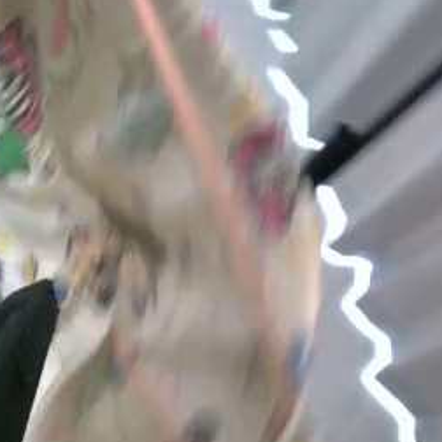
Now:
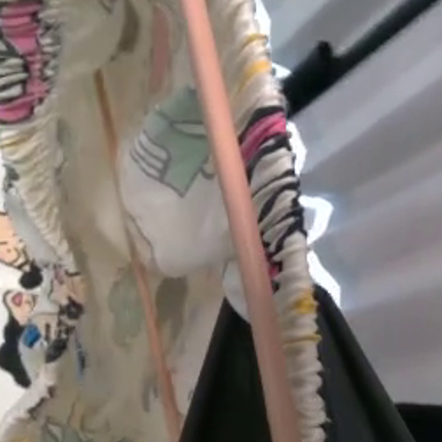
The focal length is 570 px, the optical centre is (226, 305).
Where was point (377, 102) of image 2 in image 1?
[394, 164]
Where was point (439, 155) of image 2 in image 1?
out of view
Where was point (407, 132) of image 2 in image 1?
[426, 190]
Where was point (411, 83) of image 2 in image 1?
[424, 144]
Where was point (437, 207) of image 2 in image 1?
out of view
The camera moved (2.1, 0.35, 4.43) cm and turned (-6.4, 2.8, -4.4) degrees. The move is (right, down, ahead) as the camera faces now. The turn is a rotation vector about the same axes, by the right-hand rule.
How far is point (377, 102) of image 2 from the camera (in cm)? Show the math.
Match in image 1: (394, 164)
Lens distortion: small
Corrected for the turn = (394, 164) rotated by (6.4, -2.8, 4.4) degrees = (382, 109)
Shift in y = 109 - 102 = 7 px, too small to triangulate
Depth by eye ≈ 122.1 cm
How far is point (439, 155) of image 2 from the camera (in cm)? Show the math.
Match in image 1: out of view, so can't triangulate
Depth by eye ≈ 112.3 cm
